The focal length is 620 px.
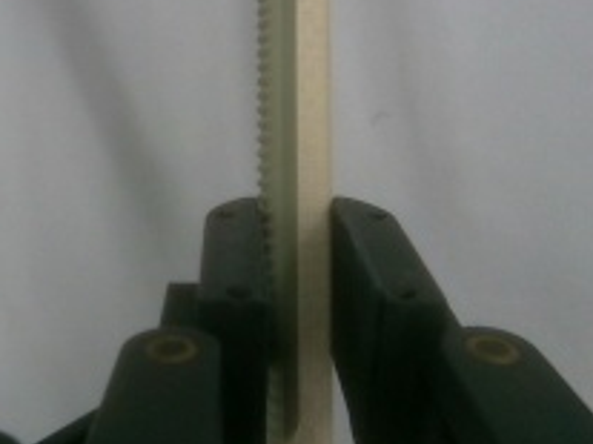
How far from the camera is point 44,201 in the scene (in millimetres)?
146

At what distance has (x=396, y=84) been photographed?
5.42 inches

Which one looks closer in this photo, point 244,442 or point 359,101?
point 244,442

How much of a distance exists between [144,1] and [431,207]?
0.08 metres

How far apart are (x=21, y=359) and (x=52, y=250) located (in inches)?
1.11

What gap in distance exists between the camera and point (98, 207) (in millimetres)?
145

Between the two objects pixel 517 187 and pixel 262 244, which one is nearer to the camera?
pixel 262 244

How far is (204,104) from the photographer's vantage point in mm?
142

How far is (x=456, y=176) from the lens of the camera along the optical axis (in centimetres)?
13.7

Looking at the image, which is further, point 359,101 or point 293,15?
point 359,101

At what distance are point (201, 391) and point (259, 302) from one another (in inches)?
0.54

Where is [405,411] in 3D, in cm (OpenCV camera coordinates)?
(1.3, 2.2, 7.5)

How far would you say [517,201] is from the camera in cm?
13.6

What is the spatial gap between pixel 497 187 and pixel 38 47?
11.1 cm

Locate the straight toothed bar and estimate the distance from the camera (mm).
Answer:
[290,78], 85 mm

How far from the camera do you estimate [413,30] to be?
0.449ft

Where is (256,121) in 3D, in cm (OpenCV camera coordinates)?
(-0.9, -2.3, 14.1)

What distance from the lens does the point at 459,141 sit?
0.450ft
